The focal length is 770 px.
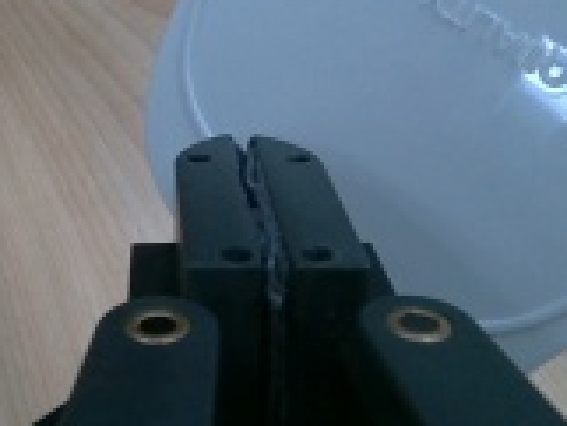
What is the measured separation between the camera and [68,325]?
0.717 feet

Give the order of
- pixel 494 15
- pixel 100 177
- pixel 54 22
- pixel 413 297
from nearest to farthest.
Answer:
pixel 413 297
pixel 494 15
pixel 100 177
pixel 54 22

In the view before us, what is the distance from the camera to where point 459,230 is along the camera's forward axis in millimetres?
109

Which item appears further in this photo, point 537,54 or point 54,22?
point 54,22

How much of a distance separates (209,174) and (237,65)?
3.4cm

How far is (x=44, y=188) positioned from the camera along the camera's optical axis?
0.797 ft

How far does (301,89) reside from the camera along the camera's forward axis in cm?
12.3

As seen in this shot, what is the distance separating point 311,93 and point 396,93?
15mm

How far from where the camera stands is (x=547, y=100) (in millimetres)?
99

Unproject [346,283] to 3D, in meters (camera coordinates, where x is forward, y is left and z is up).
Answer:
(0.081, -0.006, -0.007)

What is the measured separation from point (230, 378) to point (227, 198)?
0.88 inches

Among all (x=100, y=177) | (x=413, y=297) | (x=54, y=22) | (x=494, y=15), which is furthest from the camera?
(x=54, y=22)

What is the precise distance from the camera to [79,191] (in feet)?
0.803

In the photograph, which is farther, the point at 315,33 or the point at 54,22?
the point at 54,22

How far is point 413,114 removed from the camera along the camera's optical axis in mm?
111

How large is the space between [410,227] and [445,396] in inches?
2.04

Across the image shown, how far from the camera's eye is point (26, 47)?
277 mm

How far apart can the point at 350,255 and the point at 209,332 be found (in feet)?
0.063

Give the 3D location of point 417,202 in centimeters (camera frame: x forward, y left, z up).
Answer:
(11.3, -1.9, 0.2)

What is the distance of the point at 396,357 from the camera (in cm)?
7.0

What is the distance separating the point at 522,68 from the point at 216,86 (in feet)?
0.179

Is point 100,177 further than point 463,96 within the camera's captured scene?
Yes

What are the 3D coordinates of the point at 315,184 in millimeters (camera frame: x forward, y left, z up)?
(97, -4, 4)
